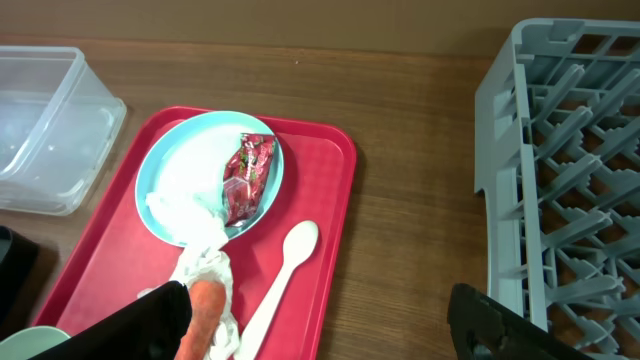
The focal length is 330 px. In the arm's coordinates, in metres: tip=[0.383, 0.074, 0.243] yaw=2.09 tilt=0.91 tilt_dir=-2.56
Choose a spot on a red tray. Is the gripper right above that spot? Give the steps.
Red tray: pixel (121, 263)
Where the gripper would land: (337, 332)
Error right in the image ≈ -0.248 m
Error up in the image ≈ 0.070 m
Image right, in the arm's axes = (cos(yaw), sin(yaw)) = (cos(2.09), sin(2.09)) = (-0.496, 0.868)
Image up, in the arm's axes = (-sin(yaw), cos(yaw)) = (-0.868, -0.496)
Move = error right × image right + error up × image up = -0.248 × (-0.496, 0.868) + 0.070 × (-0.868, -0.496) = (0.062, -0.250) m
Goal = tip + move = (0.383, 0.074) + (0.062, -0.250) = (0.445, -0.176) m
Length of the move = √(0.062² + (-0.250)²) = 0.258 m
Lined up (within 0.02 m)? 0.258 ≥ 0.02, so no
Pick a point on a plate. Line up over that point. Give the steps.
Plate: pixel (181, 171)
Where the gripper would land: (337, 332)
Error right in the image ≈ -0.196 m
Error up in the image ≈ 0.187 m
Image right, in the arm's axes = (cos(yaw), sin(yaw)) = (cos(2.09), sin(2.09)) = (-0.496, 0.868)
Image up, in the arm's axes = (-sin(yaw), cos(yaw)) = (-0.868, -0.496)
Move = error right × image right + error up × image up = -0.196 × (-0.496, 0.868) + 0.187 × (-0.868, -0.496) = (-0.065, -0.263) m
Goal = tip + move = (0.383, 0.074) + (-0.065, -0.263) = (0.318, -0.189) m
Length of the move = √((-0.065)² + (-0.263)²) = 0.271 m
Lined up already (within 0.02 m)? 0.271 ≥ 0.02, so no
